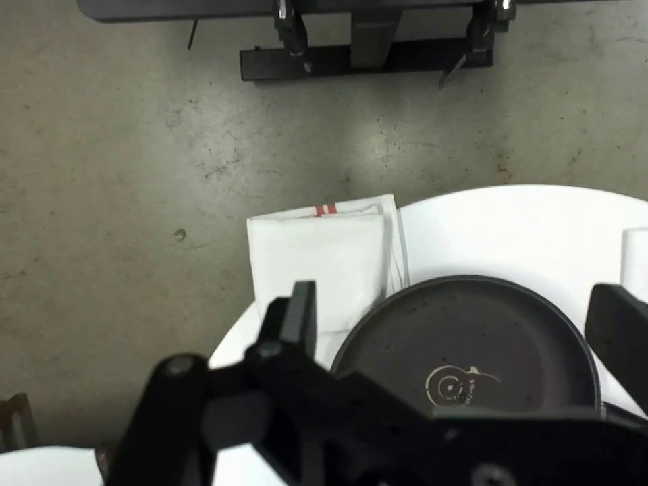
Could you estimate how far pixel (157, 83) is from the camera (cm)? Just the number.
131.6
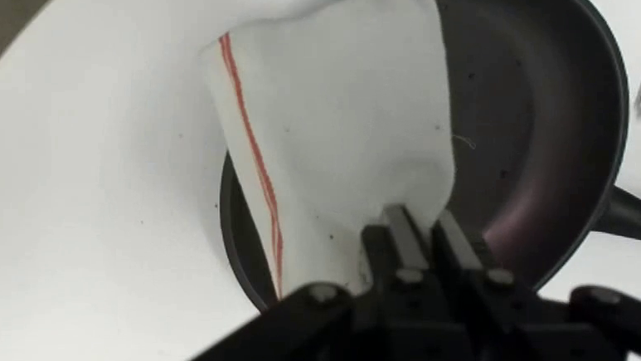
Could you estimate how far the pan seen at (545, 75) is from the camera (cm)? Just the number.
46.9
